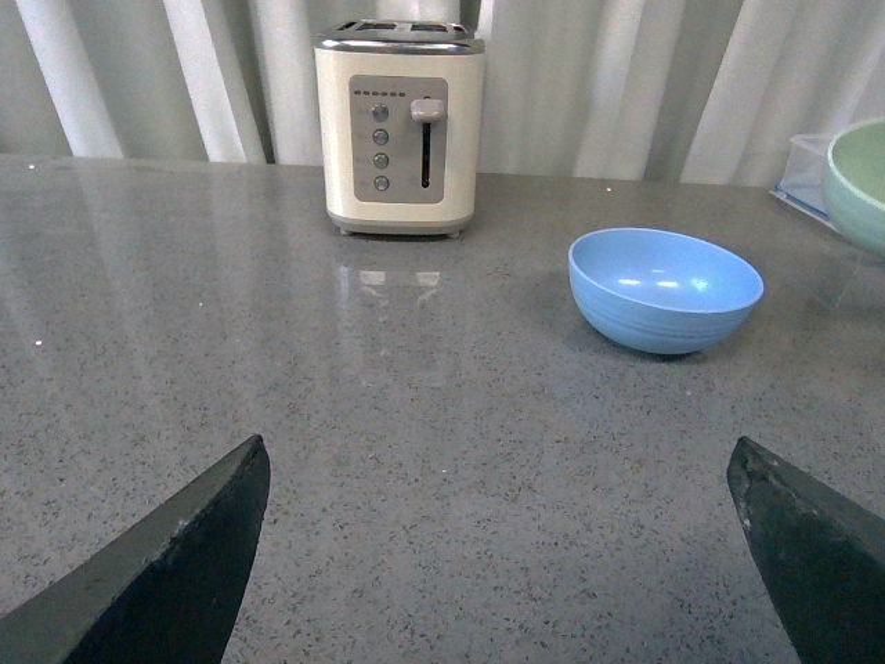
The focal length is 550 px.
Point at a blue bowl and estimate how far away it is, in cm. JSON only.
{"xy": [665, 289], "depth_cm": 46.4}
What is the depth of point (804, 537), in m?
0.082
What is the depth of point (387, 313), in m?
0.440
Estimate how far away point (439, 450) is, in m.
0.313
